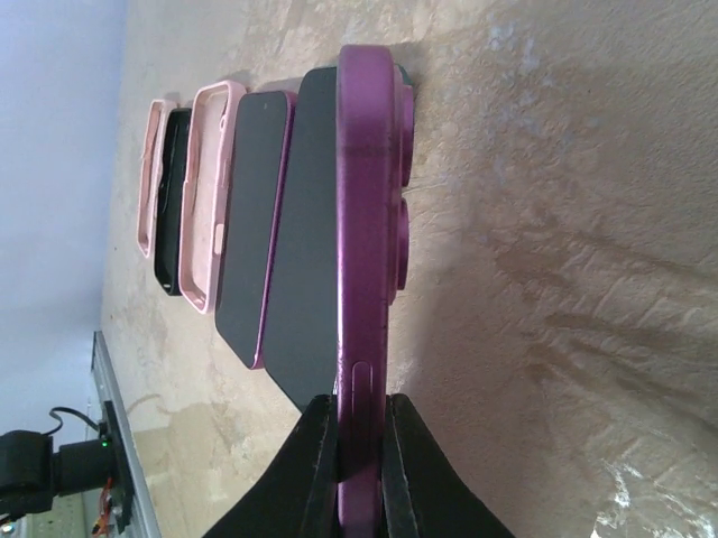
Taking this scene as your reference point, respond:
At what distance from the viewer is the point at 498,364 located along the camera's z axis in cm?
12.3

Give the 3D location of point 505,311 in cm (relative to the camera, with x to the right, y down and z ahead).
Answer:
(4.1, 1.2, 12.2)

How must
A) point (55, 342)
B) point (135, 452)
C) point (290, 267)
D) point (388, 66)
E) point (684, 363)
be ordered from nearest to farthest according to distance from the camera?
point (388, 66), point (684, 363), point (290, 267), point (135, 452), point (55, 342)

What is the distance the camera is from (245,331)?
24.3cm

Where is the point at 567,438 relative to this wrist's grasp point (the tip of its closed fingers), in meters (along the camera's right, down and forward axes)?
(0.050, 0.009, 0.011)

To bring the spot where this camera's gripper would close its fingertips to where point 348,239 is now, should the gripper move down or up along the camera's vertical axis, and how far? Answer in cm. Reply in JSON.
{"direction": "up", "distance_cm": 3.7}

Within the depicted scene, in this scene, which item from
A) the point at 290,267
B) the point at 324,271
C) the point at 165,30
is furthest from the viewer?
the point at 165,30

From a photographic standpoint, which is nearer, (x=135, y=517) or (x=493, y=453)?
(x=493, y=453)

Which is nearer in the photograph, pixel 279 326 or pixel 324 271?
pixel 324 271

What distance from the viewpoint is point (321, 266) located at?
0.182 meters

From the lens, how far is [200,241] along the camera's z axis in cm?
32.4

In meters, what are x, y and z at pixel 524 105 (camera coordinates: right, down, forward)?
(0.045, -0.044, 0.119)

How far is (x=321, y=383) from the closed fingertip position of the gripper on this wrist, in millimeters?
87

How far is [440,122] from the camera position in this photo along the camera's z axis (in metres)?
0.144

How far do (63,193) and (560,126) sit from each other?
2.694 feet

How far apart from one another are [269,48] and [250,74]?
27mm

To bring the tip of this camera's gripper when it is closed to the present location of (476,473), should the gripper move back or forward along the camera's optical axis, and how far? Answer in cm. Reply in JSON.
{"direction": "forward", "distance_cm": 3.2}

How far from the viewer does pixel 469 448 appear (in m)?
0.130

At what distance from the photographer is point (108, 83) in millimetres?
707

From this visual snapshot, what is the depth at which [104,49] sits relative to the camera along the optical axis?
0.691 metres

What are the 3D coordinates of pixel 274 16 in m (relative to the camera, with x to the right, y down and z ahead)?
(-0.048, -0.142, 0.247)

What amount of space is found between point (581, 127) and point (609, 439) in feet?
0.242

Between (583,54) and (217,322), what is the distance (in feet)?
0.798

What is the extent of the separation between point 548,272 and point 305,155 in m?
0.120

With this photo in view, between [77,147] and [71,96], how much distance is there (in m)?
0.077

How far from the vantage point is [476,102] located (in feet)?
0.433

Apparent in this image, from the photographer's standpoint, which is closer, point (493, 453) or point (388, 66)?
point (388, 66)
